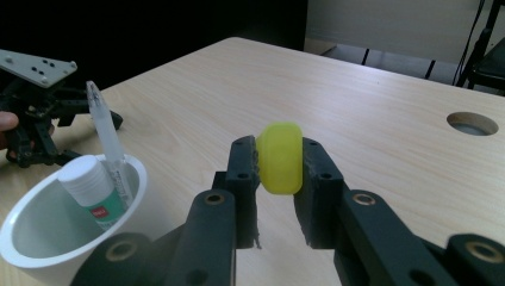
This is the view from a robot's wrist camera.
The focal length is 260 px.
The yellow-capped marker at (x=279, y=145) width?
Approximately 1.5 cm.
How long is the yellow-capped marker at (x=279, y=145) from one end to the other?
I'd guess 2.6 cm.
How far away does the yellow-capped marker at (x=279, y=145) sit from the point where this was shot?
9.3 cm, roughly.
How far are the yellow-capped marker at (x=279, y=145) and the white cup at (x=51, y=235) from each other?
About 18.5 cm.
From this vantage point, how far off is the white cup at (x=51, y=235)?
It's about 18.0 cm away.
